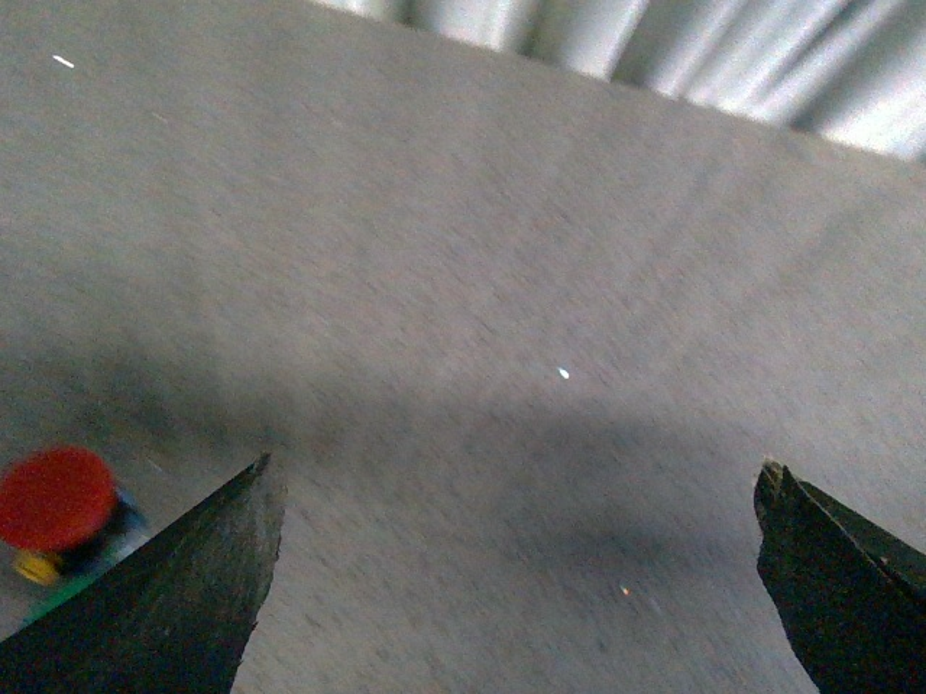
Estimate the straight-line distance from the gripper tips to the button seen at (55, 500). Around 6.3 inches, I'd say.
